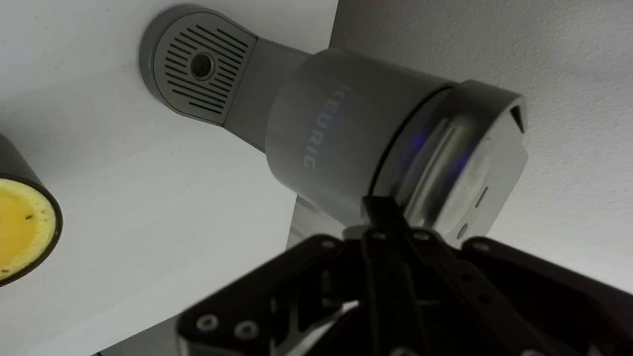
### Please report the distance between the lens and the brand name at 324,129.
Estimated at 20.5 centimetres.

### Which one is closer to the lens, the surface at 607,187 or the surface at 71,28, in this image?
The surface at 71,28.

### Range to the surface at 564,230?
55.8 centimetres.

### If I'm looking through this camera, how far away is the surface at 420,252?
It's about 11.9 centimetres away.

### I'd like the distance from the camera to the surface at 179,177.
The camera is 43.5 centimetres from the surface at 179,177.

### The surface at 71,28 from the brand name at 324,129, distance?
Roughly 24.2 centimetres.

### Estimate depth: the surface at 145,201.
Roughly 41.6 centimetres.

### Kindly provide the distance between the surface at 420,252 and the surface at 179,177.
I get 37.5 centimetres.

